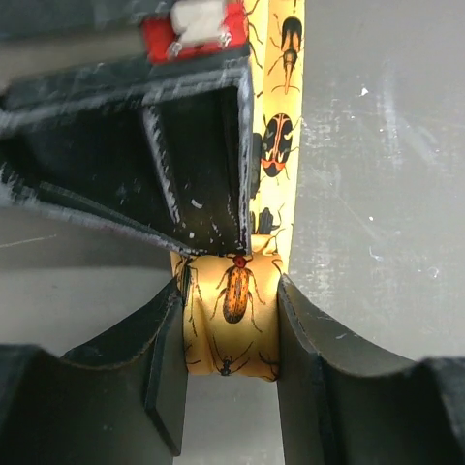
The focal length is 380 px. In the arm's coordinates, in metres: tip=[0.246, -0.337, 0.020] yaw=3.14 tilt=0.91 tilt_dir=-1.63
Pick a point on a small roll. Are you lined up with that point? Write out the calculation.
Small roll: at (234, 334)
Spot straight below the gripper: (232, 281)
Gap right in the image ≈ -0.001 m
Gap up in the image ≈ -0.016 m
Image right, in the arm's axes = (cos(yaw), sin(yaw)) = (cos(3.14), sin(3.14)) = (-1.000, 0.002)
Image up, in the arm's axes = (-sin(yaw), cos(yaw)) = (-0.002, -1.000)
Move = gap right × image right + gap up × image up = -0.001 × (-1.000, 0.002) + (-0.016) × (-0.002, -1.000) = (0.001, 0.016) m
Target = tip + move = (0.246, -0.337) + (0.001, 0.016) = (0.247, -0.321) m
Length of the move = √(0.001² + 0.016²) = 0.016 m
Lined up (within 0.02 m)? 0.016 < 0.02, so yes
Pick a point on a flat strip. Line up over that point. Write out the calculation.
Flat strip: at (281, 145)
Spot straight below the gripper: (232, 281)
Gap right in the image ≈ 0.020 m
Gap up in the image ≈ 0.054 m
Image right, in the arm's axes = (cos(yaw), sin(yaw)) = (cos(3.14), sin(3.14)) = (-1.000, 0.002)
Image up, in the arm's axes = (-sin(yaw), cos(yaw)) = (-0.002, -1.000)
Move = gap right × image right + gap up × image up = 0.020 × (-1.000, 0.002) + 0.054 × (-0.002, -1.000) = (-0.020, -0.054) m
Target = tip + move = (0.246, -0.337) + (-0.020, -0.054) = (0.226, -0.391) m
Length of the move = √((-0.020)² + (-0.054)²) = 0.058 m
Lined up before moving (within 0.02 m)? 0.058 ≥ 0.02, so no
